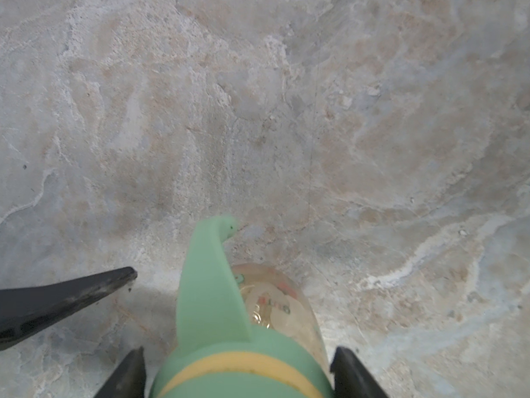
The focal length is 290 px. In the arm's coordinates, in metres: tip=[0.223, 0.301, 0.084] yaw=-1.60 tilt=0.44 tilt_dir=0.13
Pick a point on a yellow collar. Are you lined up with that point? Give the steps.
Yellow collar: at (245, 365)
Going straight down, the gripper lands at: (259, 287)
Gap right in the picture ≈ 0.001 m
Gap up in the picture ≈ 0.013 m (as if seen from straight overhead; perspective puts the point's pixel below the landing spot)
Picture right, in the arm's axes = (cos(yaw), sin(yaw)) = (cos(-1.60), sin(-1.60)) = (-0.029, -1.000)
Picture up, in the arm's axes = (-sin(yaw), cos(yaw)) = (1.000, -0.029)
Move = gap right × picture right + gap up × picture up = 0.001 × (-0.029, -1.000) + 0.013 × (1.000, -0.029) = (0.013, -0.001) m
New position = tip + move = (0.223, 0.301) + (0.013, -0.001) = (0.236, 0.300) m
Length of the move = √(0.013² + (-0.001)²) = 0.013 m
Lined up (within 0.02 m)? 0.013 < 0.02, so yes
